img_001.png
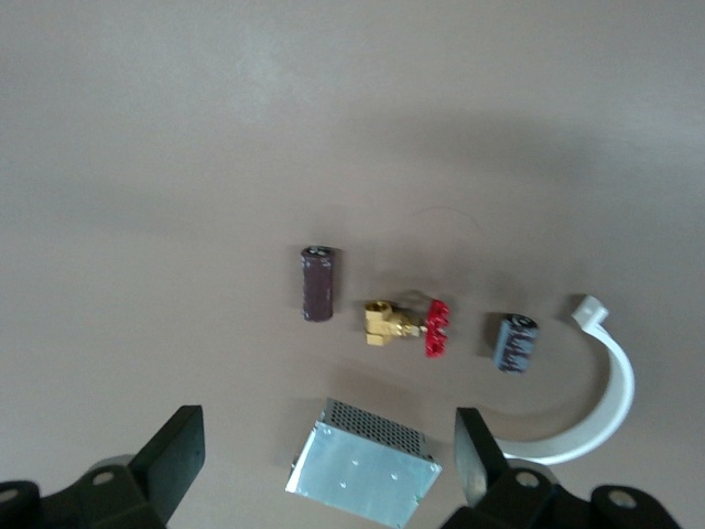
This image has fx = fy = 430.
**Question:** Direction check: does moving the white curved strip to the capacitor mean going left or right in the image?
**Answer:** left

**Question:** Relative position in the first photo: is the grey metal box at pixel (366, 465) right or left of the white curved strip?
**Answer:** left

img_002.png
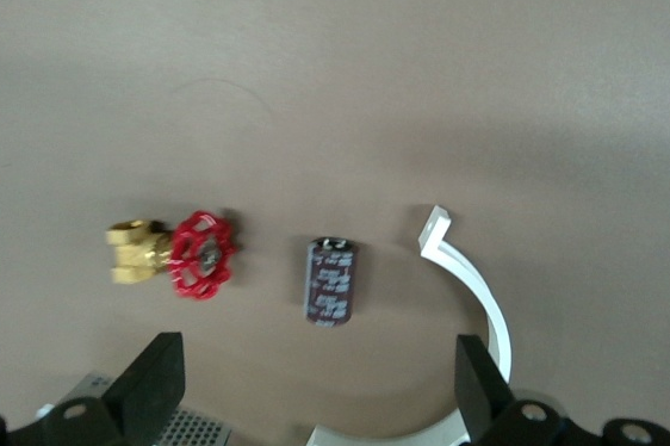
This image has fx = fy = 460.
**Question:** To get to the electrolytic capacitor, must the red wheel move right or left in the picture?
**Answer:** right

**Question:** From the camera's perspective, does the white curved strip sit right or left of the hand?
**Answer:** right

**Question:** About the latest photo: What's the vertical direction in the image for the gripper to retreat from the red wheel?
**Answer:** down

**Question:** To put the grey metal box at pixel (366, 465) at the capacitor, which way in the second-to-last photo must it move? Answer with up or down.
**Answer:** up

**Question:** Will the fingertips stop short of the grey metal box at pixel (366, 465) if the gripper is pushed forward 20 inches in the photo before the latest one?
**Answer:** no

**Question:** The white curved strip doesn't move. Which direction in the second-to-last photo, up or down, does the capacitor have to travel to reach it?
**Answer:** down

